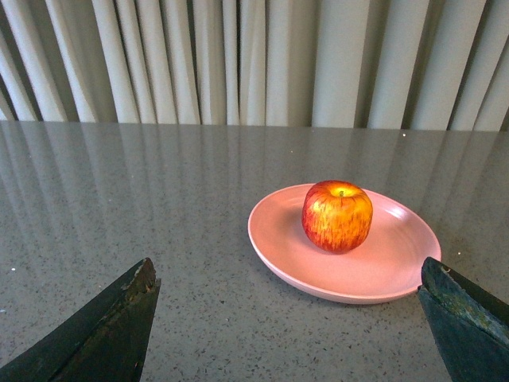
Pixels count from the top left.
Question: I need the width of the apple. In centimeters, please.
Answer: roughly 6.7 centimetres

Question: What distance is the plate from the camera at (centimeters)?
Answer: roughly 34.0 centimetres

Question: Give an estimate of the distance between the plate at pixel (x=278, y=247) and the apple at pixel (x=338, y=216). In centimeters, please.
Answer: roughly 7.6 centimetres

